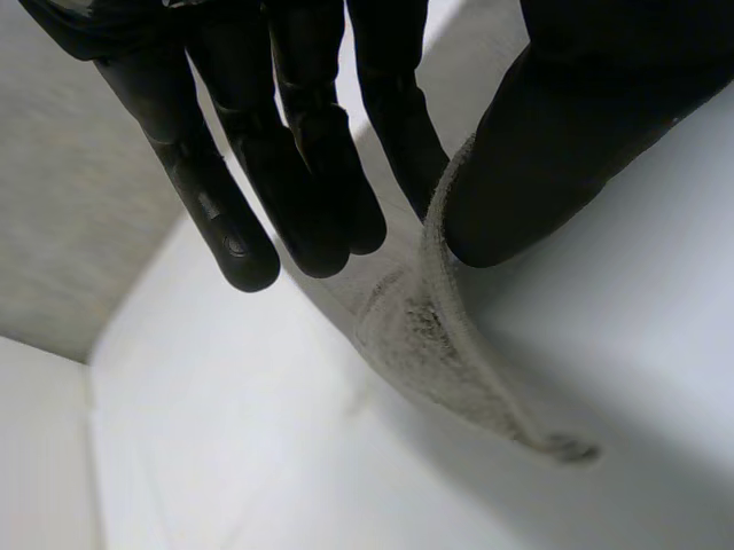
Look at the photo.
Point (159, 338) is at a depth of 52.9 cm.
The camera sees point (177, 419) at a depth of 41.6 cm.
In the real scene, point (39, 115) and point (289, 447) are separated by 59.8 cm, point to point.
